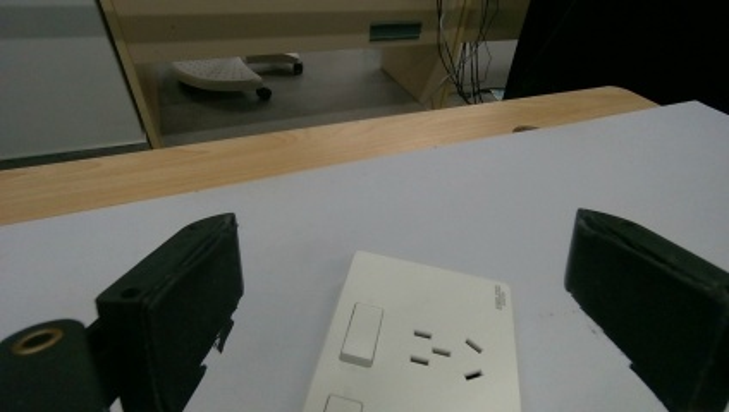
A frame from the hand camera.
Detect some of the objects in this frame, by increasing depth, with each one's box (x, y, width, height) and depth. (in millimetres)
- white wall socket: [304, 252, 217, 160], 166 mm
- black cable: [471, 0, 29, 103], 1489 mm
- black cable: [437, 0, 27, 98], 1523 mm

